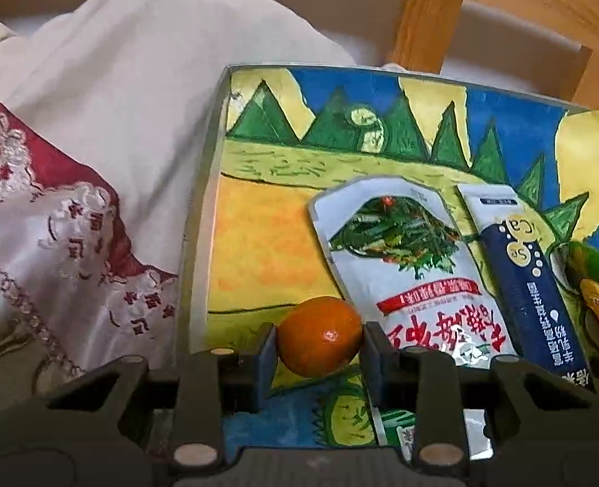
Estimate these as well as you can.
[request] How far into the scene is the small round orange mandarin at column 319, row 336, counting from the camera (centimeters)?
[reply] 13.6 centimeters
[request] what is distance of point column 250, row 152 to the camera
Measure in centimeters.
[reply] 25.7 centimeters
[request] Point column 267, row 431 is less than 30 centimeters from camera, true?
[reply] Yes
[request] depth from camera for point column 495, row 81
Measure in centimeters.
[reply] 33.7 centimeters
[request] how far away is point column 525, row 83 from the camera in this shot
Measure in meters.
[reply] 0.333 meters
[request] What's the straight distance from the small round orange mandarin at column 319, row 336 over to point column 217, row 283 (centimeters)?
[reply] 8.6 centimeters
